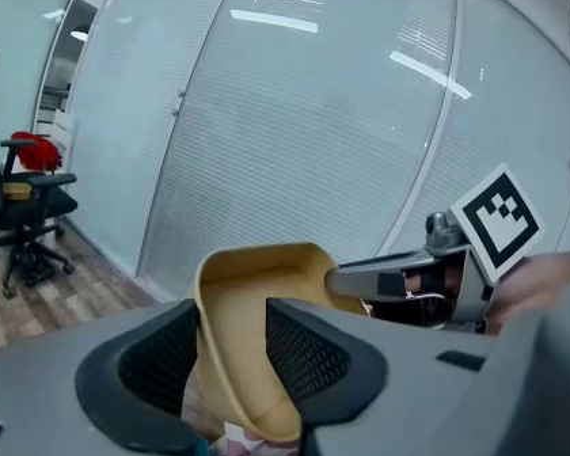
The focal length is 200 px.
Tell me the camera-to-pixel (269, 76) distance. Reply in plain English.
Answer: From where the picture was taken, pixel (269, 76) is about 71.5 cm away.
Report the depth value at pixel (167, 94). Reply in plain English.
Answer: Pixel (167, 94) appears at a camera distance of 75.2 cm.
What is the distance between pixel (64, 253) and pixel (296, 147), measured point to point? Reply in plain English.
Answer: The estimated distance from pixel (296, 147) to pixel (64, 253) is 155.2 cm.
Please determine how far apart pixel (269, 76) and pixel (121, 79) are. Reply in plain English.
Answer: The actual distance between pixel (269, 76) and pixel (121, 79) is close to 89.6 cm.
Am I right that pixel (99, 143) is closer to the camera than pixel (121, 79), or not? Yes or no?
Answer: no
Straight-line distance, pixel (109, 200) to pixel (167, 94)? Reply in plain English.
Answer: Measured point to point, pixel (109, 200) and pixel (167, 94) are 75.4 cm apart.
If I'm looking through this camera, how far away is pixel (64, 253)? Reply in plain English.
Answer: The distance between the lens and pixel (64, 253) is 85.4 cm.
